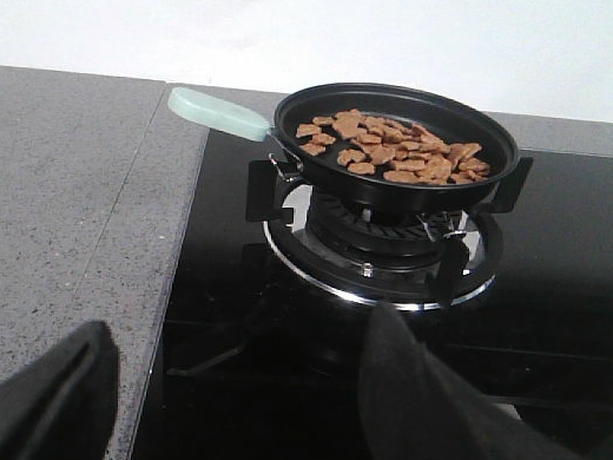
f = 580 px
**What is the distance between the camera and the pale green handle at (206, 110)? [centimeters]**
33.3 centimeters

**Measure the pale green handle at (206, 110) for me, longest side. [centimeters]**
6.4 centimeters

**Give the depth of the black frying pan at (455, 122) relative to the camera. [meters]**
0.447 meters

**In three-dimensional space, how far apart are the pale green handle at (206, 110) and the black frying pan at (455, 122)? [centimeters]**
21.6 centimeters

